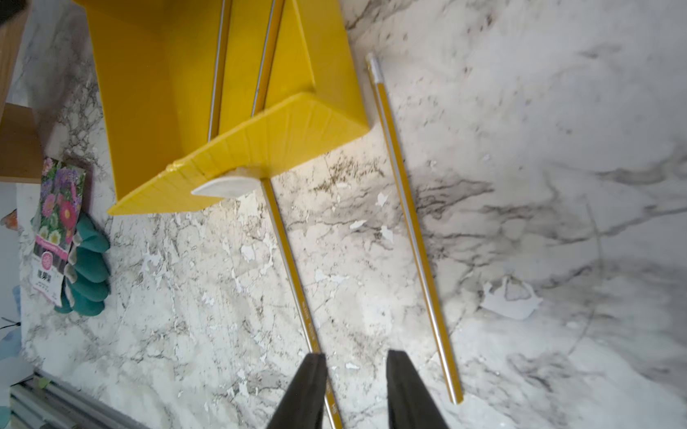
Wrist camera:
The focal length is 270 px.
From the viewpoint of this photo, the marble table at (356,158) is 175 mm away.
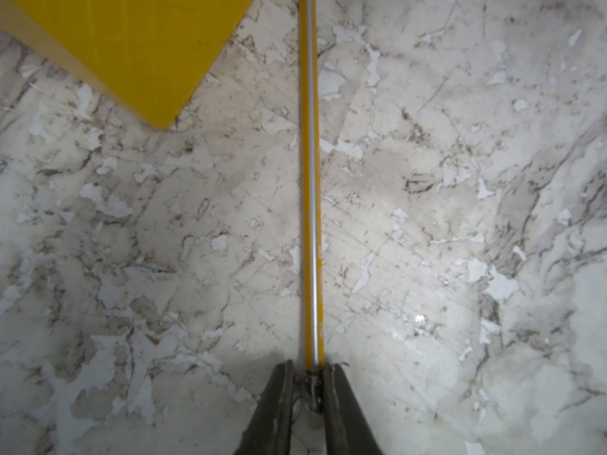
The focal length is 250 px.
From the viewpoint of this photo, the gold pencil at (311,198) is 104 mm away.
